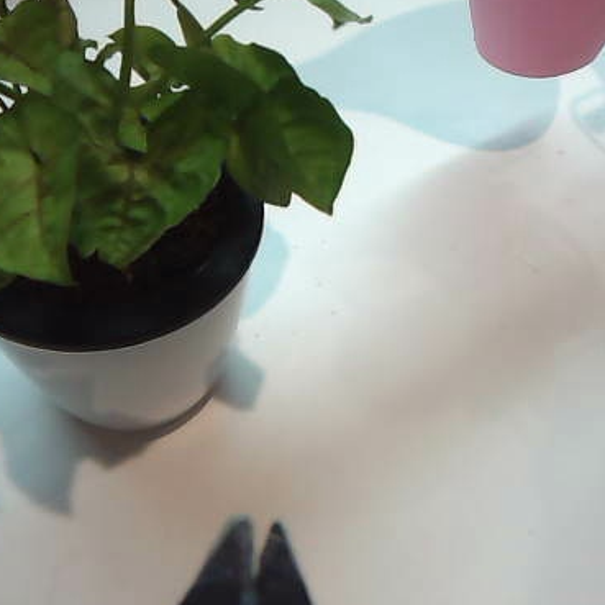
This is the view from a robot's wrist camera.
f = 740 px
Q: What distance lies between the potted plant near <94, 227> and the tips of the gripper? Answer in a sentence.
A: Measured from the fingertips, the potted plant near <94, 227> is 15.3 cm away.
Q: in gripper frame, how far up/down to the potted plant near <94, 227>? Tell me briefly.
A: It's 2.4 cm down.
